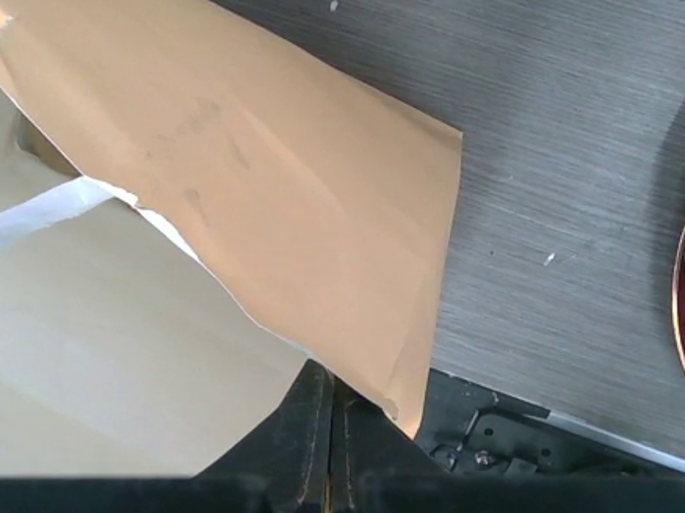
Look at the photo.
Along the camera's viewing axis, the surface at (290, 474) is 3.0 in out.
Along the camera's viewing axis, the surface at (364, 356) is 5.1 in out.
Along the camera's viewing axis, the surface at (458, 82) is 13.3 in out.
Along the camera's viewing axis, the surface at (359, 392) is 4.5 in out.
